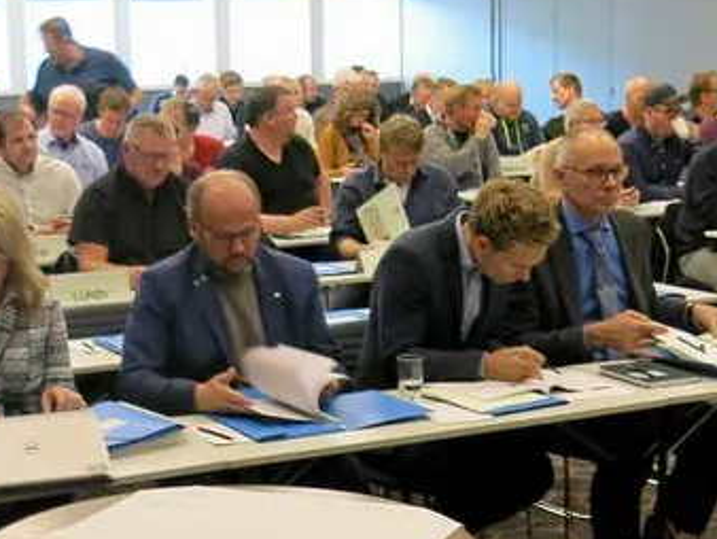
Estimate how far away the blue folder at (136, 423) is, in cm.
293.8
